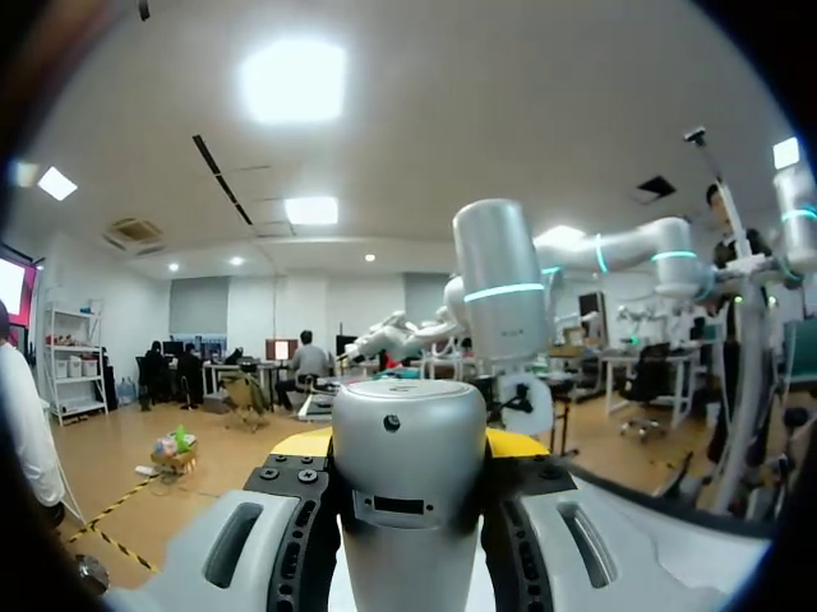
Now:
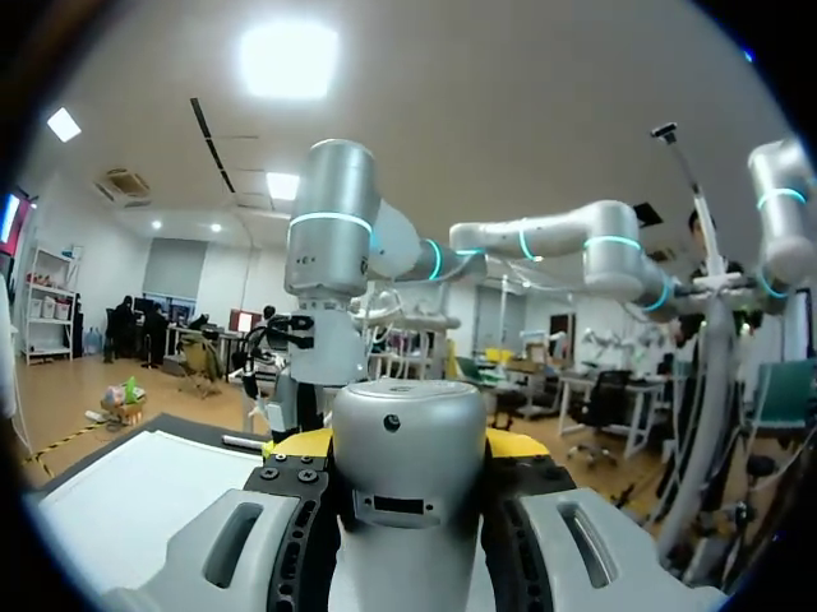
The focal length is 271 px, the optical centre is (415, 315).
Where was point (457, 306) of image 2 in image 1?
hidden
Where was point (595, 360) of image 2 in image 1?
[632, 336]
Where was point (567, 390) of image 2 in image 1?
[610, 369]
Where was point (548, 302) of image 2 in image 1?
[575, 284]
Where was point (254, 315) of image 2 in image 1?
[290, 342]
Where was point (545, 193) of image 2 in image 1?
[563, 180]
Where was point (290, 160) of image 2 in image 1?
[308, 183]
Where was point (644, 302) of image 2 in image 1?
[696, 296]
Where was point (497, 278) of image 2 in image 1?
hidden
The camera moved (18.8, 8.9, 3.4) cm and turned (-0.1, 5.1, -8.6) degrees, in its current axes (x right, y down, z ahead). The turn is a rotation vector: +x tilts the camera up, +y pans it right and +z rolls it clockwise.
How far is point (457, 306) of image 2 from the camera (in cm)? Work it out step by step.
Match in image 1: hidden, so can't triangulate
Depth ≈ 462.6 cm
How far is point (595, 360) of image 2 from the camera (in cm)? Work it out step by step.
Match in image 1: (632, 336)
Lens distortion: too large to triangulate
Depth ≈ 280.2 cm
